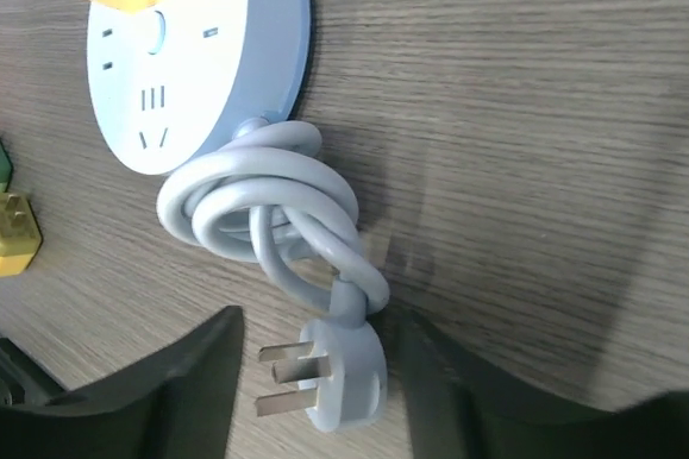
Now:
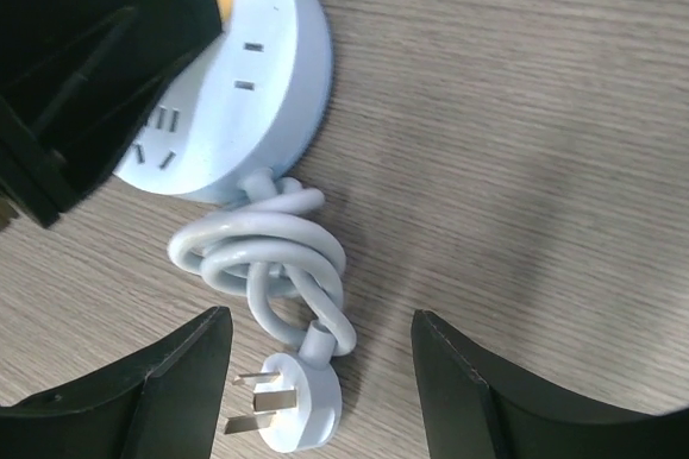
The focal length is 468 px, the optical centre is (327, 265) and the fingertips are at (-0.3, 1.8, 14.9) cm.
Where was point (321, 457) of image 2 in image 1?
[364, 427]
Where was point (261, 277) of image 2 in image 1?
[260, 227]
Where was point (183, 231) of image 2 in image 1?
[165, 188]
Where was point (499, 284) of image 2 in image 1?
[544, 195]
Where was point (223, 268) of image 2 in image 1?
[213, 224]
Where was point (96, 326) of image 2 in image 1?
[148, 303]
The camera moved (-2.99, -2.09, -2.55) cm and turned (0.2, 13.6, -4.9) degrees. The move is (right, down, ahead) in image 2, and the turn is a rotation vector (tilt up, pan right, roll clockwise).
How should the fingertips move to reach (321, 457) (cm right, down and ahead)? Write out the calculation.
In image 1: (364, 427)
Lens distortion: small
Corrected for the turn = (364, 427) rotated by (-0.2, -13.6, 4.9) degrees = (238, 429)
Shift in x = 238 - 321 = -83 px
Pixels from centre = 238 - 327 = -89 px
Depth = (focal length * move right - pixels from centre * move ahead) / shift = (468 * (-2.99) - (-89) * (-2.55)) / (-83) = (-1399.32 - 226.95) / (-83) = -1626.27 / (-83) = 19.6 cm
Right of the camera = (x - centre x) * depth / focal length = (321 - 327) * 19.6 / 468 = -0.3 cm
Down from the camera = (y - centre y) * depth / focal length = (457 - 265) * 19.6 / 468 = 8.0 cm
Offset = (right, down, depth) - fingertips = (-0.3, 8.0, 19.6) - (-0.3, 1.8, 14.9) = (0.0, 6.2, 4.7) cm
Between the fingers? no
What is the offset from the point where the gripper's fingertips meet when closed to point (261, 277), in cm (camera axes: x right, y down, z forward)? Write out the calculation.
In image 1: (260, 227)
Lens distortion: small
Corrected for the turn = (260, 227) rotated by (-0.2, -13.6, 4.9) degrees = (144, 215)
Shift in x = 144 - 261 = -117 px
Pixels from centre = 144 - 327 = -183 px
Depth = (focal length * move right - pixels from centre * move ahead) / shift = (468 * (-2.99) - (-183) * (-2.55)) / (-117) = (-1399.32 - 466.65) / (-117) = -1865.97 / (-117) = 15.9 cm
Right of the camera = (x - centre x) * depth / focal length = (261 - 327) * 15.9 / 468 = -2.2 cm
Down from the camera = (y - centre y) * depth / focal length = (277 - 265) * 15.9 / 468 = 0.4 cm
Offset = (right, down, depth) - fingertips = (-2.2, 0.4, 15.9) - (-0.3, 1.8, 14.9) = (-1.9, -1.4, 1.0) cm
Between the fingers? no
